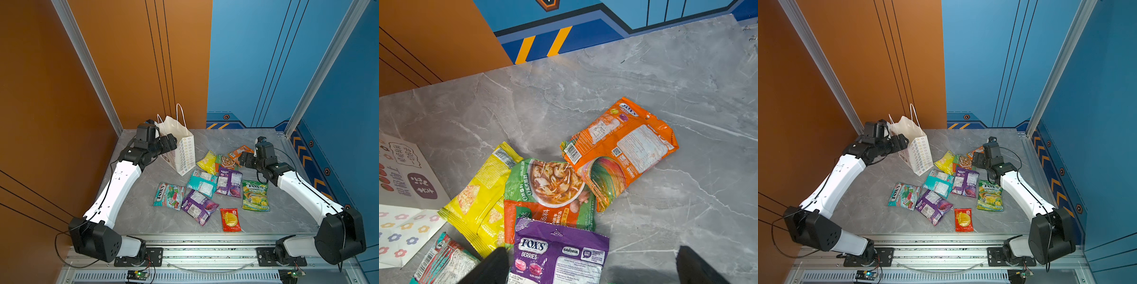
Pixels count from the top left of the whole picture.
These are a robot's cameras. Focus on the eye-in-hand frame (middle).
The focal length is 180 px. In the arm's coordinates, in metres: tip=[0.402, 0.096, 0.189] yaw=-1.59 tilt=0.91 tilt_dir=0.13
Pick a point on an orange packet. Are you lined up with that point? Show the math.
Orange packet: pixel (620, 146)
Spot straight below the gripper: (614, 246)
Gap right in the picture ≈ 0.020 m
Gap up in the picture ≈ 0.128 m
Picture right, in the arm's axes = (cos(yaw), sin(yaw)) = (cos(-1.59), sin(-1.59)) = (-0.019, -1.000)
Picture up, in the arm's axes = (-sin(yaw), cos(yaw)) = (1.000, -0.019)
Move = gap right · picture right + gap up · picture up = 0.020 · (-0.019, -1.000) + 0.128 · (1.000, -0.019) = (0.128, -0.022) m
New position = tip + move = (0.402, 0.096) + (0.128, -0.022) = (0.530, 0.074) m
Distance to move = √(0.128² + (-0.022)²) = 0.130 m
Lined up (within 0.02 m)? 0.130 ≥ 0.02, so no
